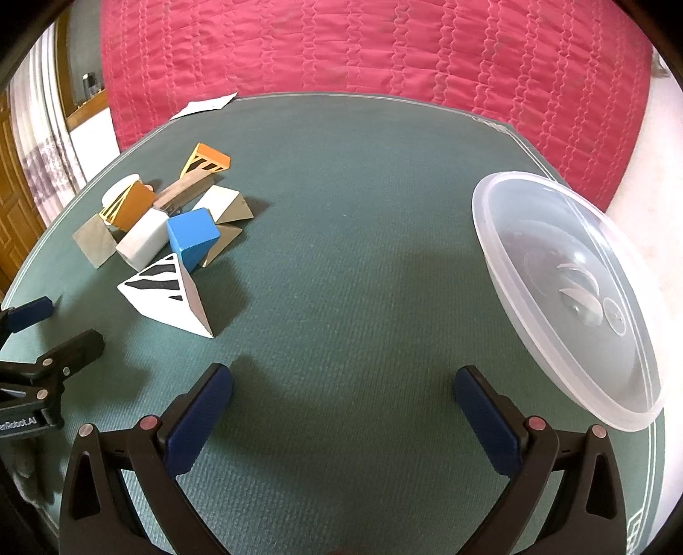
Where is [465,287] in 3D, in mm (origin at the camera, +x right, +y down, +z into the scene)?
(73, -1, 145)

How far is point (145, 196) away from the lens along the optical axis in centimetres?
16.8

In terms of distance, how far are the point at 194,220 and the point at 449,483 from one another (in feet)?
0.632

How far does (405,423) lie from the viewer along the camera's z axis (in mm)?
100

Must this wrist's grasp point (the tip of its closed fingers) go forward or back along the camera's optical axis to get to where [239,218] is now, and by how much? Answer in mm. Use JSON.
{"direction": "forward", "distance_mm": 35}

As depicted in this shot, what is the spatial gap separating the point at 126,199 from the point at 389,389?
0.234 m

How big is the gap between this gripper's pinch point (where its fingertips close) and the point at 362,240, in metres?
0.076

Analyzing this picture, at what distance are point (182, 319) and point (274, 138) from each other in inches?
10.15

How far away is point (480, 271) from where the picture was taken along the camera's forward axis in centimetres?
15.3

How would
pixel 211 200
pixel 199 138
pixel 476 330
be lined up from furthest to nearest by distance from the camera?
pixel 199 138 → pixel 211 200 → pixel 476 330

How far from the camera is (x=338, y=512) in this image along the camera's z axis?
75 mm

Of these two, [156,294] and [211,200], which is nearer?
[156,294]

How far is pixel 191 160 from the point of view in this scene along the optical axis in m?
0.203

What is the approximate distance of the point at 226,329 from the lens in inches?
4.91

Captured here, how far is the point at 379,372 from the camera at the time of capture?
114 millimetres

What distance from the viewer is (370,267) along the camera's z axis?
5.98 inches

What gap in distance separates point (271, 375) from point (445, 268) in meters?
0.117

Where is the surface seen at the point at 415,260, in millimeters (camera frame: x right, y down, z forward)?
(45, -17, 156)

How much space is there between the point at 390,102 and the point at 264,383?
20.09 inches

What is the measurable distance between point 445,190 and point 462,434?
194 mm

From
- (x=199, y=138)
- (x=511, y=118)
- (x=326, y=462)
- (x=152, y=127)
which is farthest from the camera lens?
(x=152, y=127)

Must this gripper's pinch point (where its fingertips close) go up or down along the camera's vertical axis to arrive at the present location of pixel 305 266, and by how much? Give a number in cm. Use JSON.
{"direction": "up", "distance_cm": 4.9}

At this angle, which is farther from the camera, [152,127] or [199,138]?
[152,127]

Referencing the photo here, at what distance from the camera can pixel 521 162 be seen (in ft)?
0.926

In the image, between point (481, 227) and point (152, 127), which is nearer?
point (481, 227)

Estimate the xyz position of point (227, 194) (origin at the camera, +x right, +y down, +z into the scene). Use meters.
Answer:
(-0.075, -0.062, 0.154)

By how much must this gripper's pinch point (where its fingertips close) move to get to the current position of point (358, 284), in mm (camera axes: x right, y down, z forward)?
(8, -38, 15)
